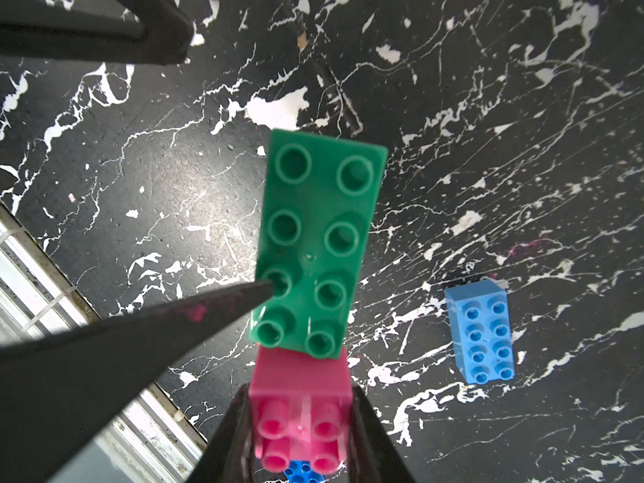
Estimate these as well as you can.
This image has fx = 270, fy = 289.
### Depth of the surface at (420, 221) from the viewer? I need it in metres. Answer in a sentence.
Measured from the camera, the surface at (420, 221) is 0.193 m away.

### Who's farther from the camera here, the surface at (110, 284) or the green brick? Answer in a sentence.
Looking at the surface at (110, 284) and the green brick, the one further back is the surface at (110, 284).

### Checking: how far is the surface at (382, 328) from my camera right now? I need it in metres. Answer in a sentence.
Relative to the camera, the surface at (382, 328) sits at a depth of 0.215 m.

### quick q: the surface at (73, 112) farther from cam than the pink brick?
Yes

